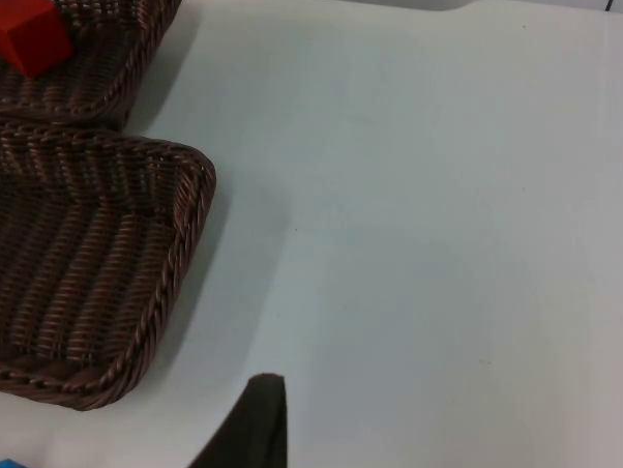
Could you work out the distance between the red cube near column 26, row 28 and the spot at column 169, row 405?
The 3D distance between the red cube near column 26, row 28 and the spot at column 169, row 405 comes to 13.0 in.
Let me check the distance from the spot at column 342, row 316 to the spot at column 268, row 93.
Going straight from the spot at column 342, row 316 to the spot at column 268, row 93 covers 8.9 in.
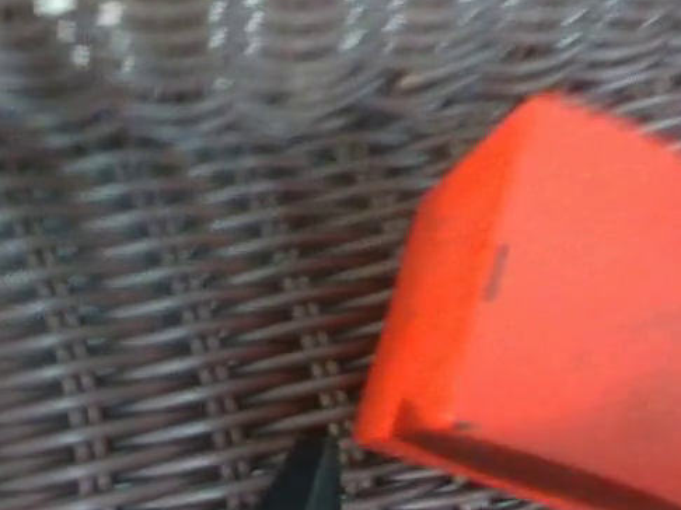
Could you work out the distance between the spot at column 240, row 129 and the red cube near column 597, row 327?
The 3D distance between the spot at column 240, row 129 and the red cube near column 597, row 327 comes to 3.0 in.
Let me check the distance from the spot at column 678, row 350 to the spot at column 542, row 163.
Going straight from the spot at column 678, row 350 to the spot at column 542, row 163 covers 1.2 in.
